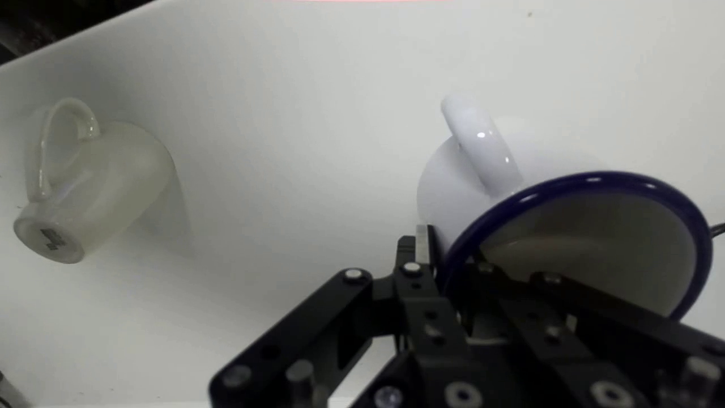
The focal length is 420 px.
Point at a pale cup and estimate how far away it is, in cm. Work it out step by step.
Position in the image: (108, 181)
Edges: (41, 255), (125, 122)
Size in pixels = √((125 - 41)² + (255 - 122)²) = 157 px
Actual size ≈ 11.2 cm
Distance from the camera = focal length · actual size / size in pixels = 420 · 11.2 / 157 = 30.0 cm
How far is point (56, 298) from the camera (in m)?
0.512
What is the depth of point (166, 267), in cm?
45.1
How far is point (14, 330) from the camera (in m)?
0.578
